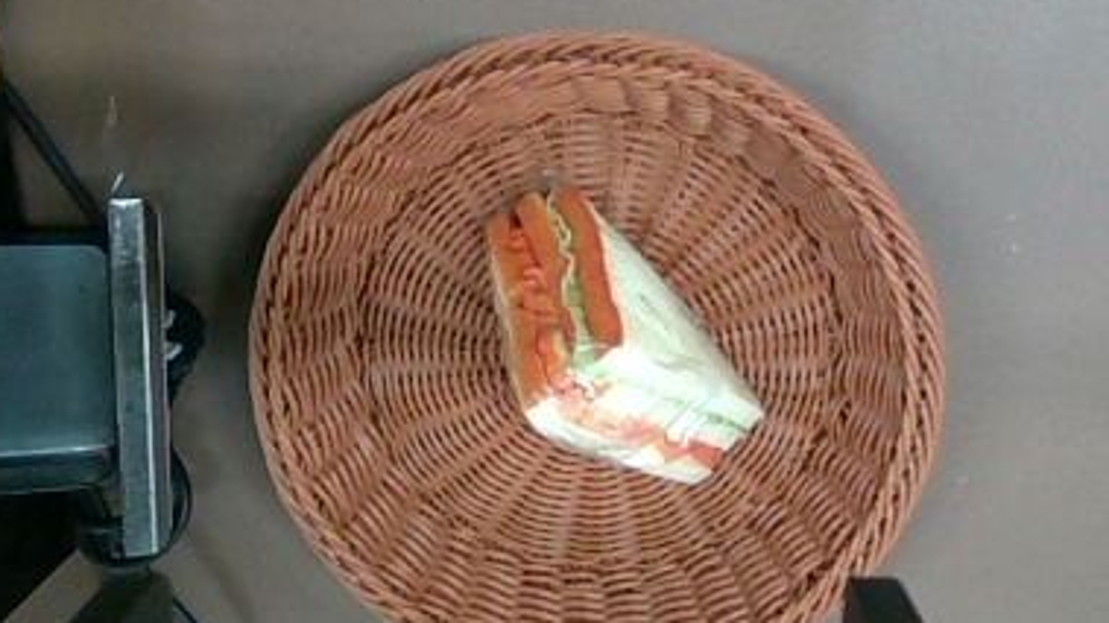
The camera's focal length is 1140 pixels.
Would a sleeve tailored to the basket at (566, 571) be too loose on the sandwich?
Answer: yes
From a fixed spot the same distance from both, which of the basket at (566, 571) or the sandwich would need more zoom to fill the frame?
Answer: the sandwich
